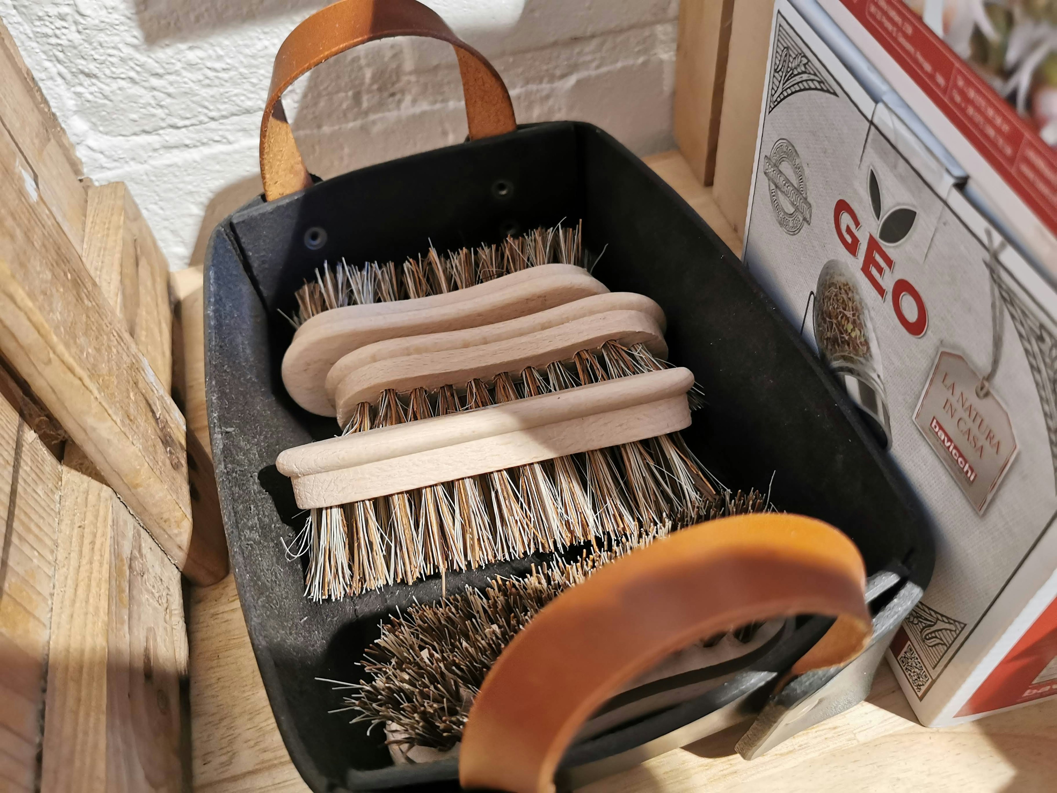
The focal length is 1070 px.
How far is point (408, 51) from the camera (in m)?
0.488
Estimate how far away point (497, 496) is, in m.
0.388
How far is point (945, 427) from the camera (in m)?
0.313
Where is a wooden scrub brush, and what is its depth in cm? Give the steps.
Location: (496, 472)
Endpoints: (312, 516), (689, 421)
Span in pixels = √((689 - 312)² + (516 - 421)²) = 389 px
True span ≈ 14.0 cm
Distance = focal length · true span / span in pixels = 1070 · 14.0 / 389 = 38.5 cm
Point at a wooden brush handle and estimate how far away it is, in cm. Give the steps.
Location: (489, 438)
Endpoints: (292, 479), (685, 396)
Span in pixels = √((685 - 292)² + (479 - 396)²) = 402 px
True span ≈ 14.1 cm
Distance = focal length · true span / span in pixels = 1070 · 14.1 / 402 = 37.5 cm
